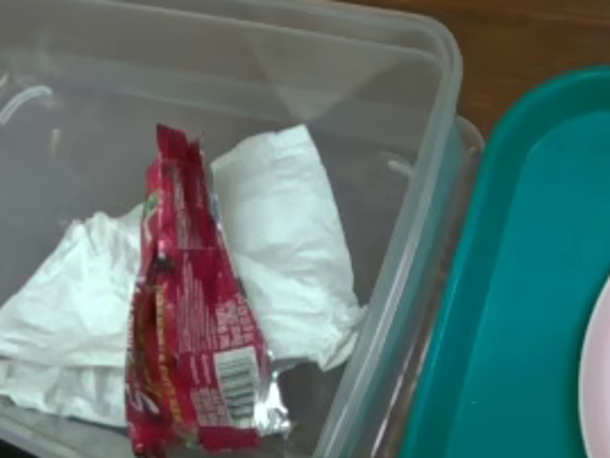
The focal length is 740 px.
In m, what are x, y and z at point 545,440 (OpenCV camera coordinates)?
(0.097, 0.086, 0.291)

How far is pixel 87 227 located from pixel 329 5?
0.147 metres

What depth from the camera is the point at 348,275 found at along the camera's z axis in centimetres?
31.9

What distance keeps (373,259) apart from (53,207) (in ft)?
0.631

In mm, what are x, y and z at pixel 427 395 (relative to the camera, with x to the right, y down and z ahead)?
(51, 69, 301)

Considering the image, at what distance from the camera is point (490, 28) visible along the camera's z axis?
362mm

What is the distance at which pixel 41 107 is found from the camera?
1.447 ft

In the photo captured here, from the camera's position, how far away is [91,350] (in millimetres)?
308

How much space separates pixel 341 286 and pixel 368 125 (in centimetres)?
8.3

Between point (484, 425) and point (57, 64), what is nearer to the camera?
point (484, 425)

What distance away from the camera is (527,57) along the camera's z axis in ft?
1.149

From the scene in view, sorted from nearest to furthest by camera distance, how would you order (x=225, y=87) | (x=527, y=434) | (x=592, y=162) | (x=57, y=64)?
(x=527, y=434), (x=592, y=162), (x=225, y=87), (x=57, y=64)

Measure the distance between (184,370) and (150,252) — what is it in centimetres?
5.1

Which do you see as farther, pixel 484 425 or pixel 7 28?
pixel 7 28

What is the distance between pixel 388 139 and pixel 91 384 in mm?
174

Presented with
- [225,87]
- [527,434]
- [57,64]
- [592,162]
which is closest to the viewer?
[527,434]

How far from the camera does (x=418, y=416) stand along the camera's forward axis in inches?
11.76

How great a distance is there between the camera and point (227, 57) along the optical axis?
345 mm

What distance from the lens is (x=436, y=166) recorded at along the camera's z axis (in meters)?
0.237

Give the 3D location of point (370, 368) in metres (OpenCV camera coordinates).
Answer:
(0.020, 0.043, 0.224)

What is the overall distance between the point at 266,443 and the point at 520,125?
0.173 m

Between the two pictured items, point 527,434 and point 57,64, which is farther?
point 57,64

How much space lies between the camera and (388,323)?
8.94 inches
